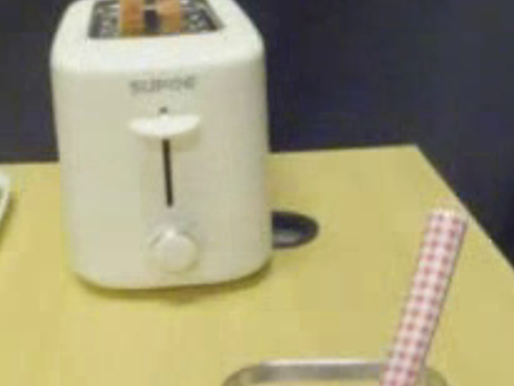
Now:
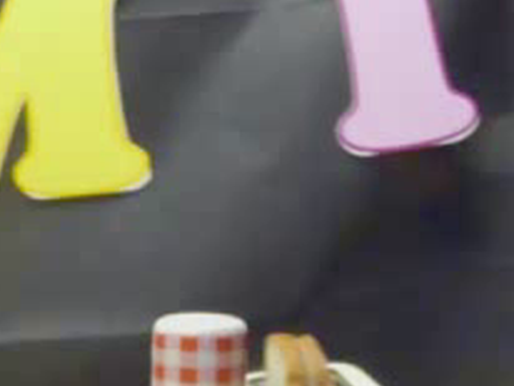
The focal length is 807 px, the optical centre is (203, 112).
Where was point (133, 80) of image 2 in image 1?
out of view
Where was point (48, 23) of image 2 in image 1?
out of view
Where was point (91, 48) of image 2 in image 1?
out of view
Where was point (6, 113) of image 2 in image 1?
out of view
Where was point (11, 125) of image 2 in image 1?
out of view
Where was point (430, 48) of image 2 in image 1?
out of view
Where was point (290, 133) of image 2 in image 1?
out of view
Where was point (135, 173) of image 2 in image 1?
out of view
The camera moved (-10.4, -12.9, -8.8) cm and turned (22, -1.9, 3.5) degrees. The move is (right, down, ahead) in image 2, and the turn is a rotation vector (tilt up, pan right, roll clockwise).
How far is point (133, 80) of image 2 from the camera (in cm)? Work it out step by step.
In image 1: out of view, so can't triangulate
Estimated depth ≈ 87.2 cm
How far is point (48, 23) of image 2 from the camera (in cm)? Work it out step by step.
In image 1: out of view, so can't triangulate
Estimated depth ≈ 87.5 cm
